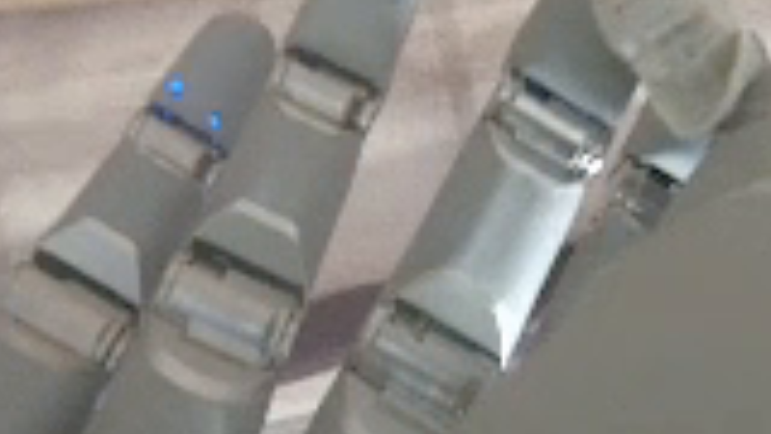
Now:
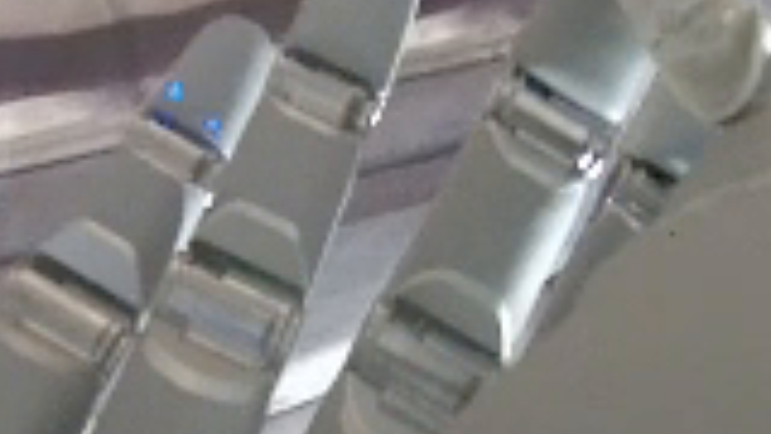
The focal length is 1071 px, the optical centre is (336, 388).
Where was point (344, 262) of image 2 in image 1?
out of view
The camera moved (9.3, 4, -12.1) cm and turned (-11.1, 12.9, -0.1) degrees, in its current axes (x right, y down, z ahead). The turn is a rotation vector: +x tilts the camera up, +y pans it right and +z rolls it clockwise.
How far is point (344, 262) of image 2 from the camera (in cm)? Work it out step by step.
Same point in image 1: out of view, so can't triangulate
Estimated depth ≈ 67.7 cm
